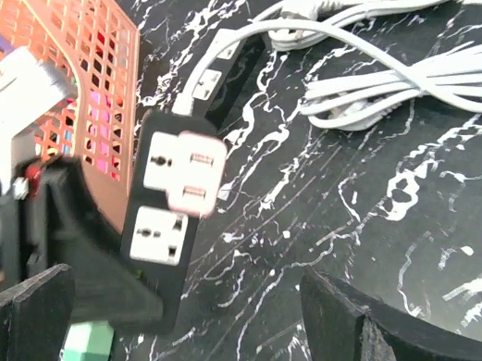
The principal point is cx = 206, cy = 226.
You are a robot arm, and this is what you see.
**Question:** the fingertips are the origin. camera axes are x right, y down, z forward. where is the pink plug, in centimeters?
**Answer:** 0.3, -4.8, 7.2

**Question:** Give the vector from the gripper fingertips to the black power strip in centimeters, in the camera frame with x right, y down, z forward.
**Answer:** -1.6, -2.0, 10.9

